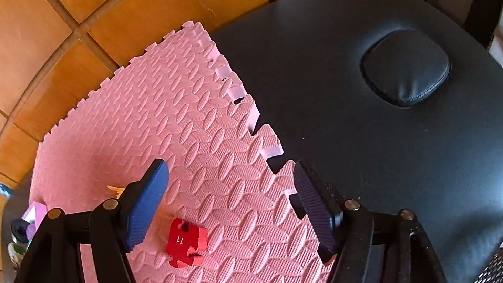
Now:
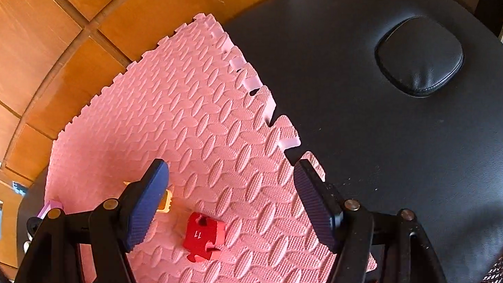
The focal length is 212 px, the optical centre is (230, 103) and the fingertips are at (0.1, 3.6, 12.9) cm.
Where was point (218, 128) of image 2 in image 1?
[202, 135]
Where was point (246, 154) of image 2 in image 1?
[229, 161]
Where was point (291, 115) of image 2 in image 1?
[275, 124]
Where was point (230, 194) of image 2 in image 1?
[212, 201]
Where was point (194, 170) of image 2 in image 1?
[178, 176]
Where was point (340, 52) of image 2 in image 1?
[325, 63]
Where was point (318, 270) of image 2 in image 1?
[300, 277]
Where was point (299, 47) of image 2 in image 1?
[285, 58]
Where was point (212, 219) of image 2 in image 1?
[194, 225]
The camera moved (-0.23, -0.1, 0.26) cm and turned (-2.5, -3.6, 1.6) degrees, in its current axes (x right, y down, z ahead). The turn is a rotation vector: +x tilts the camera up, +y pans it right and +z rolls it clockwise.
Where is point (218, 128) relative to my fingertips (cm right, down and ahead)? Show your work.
In image 1: (202, 135)
Lens distortion: small
Corrected for the turn = (202, 135) rotated by (2.5, 3.6, -1.6) degrees = (216, 126)
Parallax in x = 216 − 218 = -2 px, too small to triangulate
Depth by eye ≈ 22.7 cm
Right of the camera = (x − centre x) × depth / focal length = (218 − 230) × 22.7 / 212 = -1.3 cm
Down from the camera = (y − centre y) × depth / focal length = (128 − 103) × 22.7 / 212 = 2.7 cm
From the fingertips = (right, down, depth) − fingertips = (-1.3, 2.7, 22.7) − (0.1, 3.6, 12.9) = (-1.4, -0.9, 9.8) cm
Between the fingers? no
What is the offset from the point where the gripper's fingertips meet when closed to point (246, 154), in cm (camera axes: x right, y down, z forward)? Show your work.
In image 1: (229, 161)
Lens distortion: small
Corrected for the turn = (229, 161) rotated by (2.5, 3.6, -1.6) degrees = (244, 151)
Parallax in y = 151 − 154 = -3 px, too small to triangulate
Depth by eye ≈ 19.5 cm
Right of the camera = (x − centre x) × depth / focal length = (246 − 230) × 19.5 / 212 = 1.5 cm
Down from the camera = (y − centre y) × depth / focal length = (154 − 103) × 19.5 / 212 = 4.7 cm
From the fingertips = (right, down, depth) − fingertips = (1.5, 4.7, 19.5) − (0.1, 3.6, 12.9) = (1.4, 1.1, 6.6) cm
Between the fingers? no
